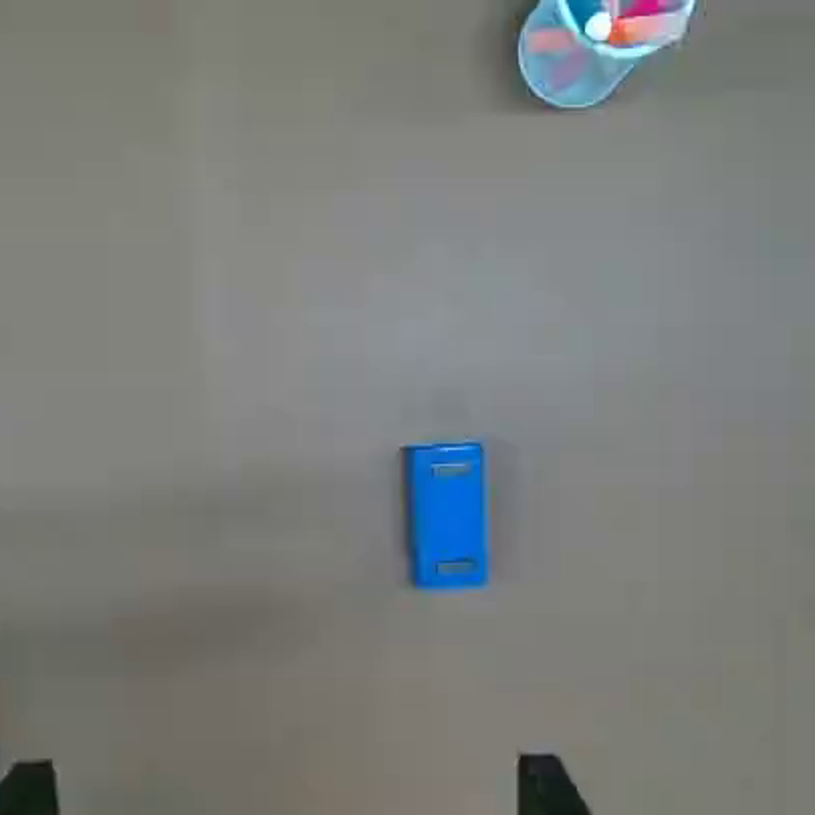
Is the blue eraser near (444,473) inside 20 cm of the manipulator's finger tips?
Options: No | Yes
No
